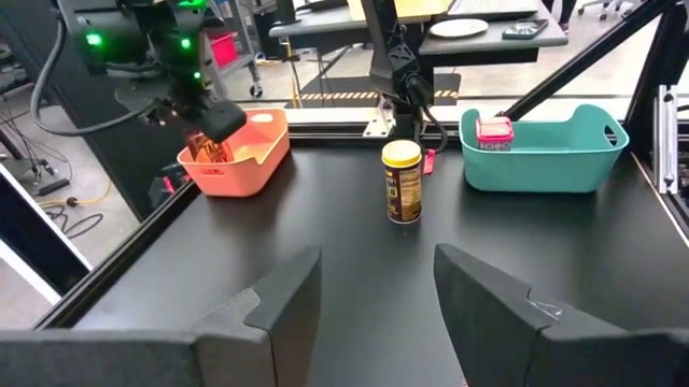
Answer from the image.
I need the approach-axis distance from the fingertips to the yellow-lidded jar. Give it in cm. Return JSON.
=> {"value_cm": 33.1}
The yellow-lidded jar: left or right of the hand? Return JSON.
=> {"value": "right"}
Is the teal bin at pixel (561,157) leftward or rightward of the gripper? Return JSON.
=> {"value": "right"}
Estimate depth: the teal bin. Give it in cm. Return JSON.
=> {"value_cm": 44.2}
